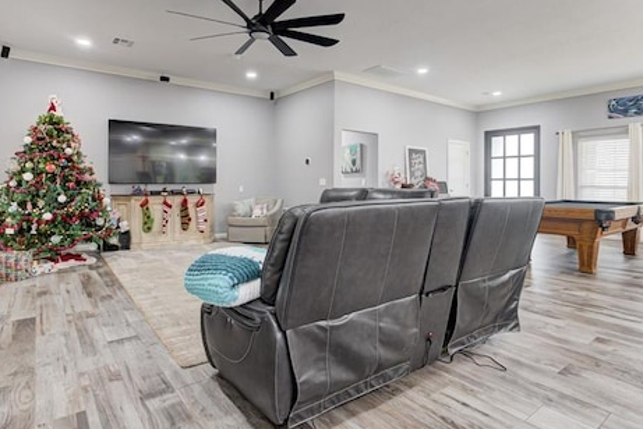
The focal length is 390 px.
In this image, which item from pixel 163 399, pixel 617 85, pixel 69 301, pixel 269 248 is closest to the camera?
pixel 269 248

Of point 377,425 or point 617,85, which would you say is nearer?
point 377,425

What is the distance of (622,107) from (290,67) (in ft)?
18.6

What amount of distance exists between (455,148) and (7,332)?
7726 mm

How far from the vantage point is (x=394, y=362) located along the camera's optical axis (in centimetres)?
197

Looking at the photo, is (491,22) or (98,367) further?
(491,22)

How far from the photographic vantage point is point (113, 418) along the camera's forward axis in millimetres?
1760

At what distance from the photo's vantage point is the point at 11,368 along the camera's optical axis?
2184 millimetres

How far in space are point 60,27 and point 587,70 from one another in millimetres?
7200

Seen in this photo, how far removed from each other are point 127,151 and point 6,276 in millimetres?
2493

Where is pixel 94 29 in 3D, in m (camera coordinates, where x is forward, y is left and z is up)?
(4.27, 2.59, 2.11)

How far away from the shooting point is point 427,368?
228 centimetres

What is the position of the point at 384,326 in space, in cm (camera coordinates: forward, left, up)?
(188, -29, -51)

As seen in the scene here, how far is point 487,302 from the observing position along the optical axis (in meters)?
2.47

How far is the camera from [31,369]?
218 cm

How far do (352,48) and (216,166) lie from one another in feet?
10.5

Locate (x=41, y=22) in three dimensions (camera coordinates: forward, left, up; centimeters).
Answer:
(407, 306, 210)

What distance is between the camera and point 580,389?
2.07m

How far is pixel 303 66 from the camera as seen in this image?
566cm

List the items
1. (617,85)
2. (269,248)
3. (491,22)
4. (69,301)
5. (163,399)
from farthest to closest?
1. (617,85)
2. (491,22)
3. (69,301)
4. (163,399)
5. (269,248)

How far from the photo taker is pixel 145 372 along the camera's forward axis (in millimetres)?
2175

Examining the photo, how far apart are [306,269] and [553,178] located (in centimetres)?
764

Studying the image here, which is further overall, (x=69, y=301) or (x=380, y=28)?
(x=380, y=28)
